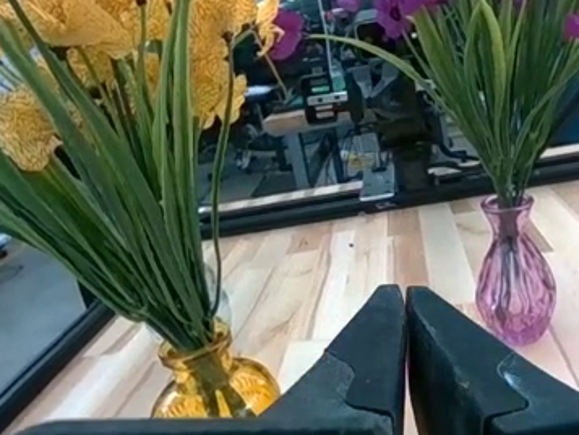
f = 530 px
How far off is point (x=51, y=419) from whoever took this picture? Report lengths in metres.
About 0.451 m
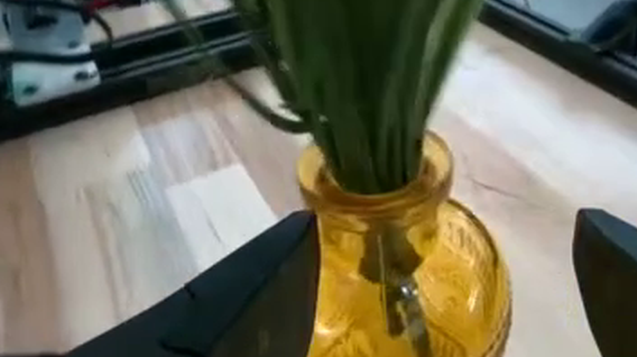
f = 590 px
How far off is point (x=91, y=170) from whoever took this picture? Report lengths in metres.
About 0.359 m
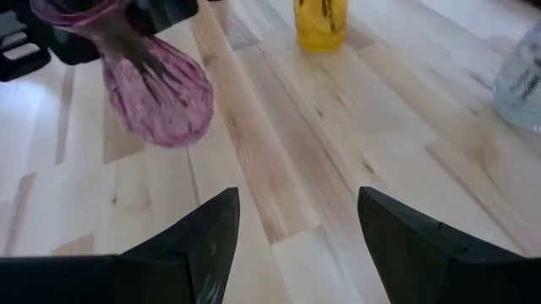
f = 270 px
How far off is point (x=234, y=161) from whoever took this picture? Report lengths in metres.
About 0.270 m
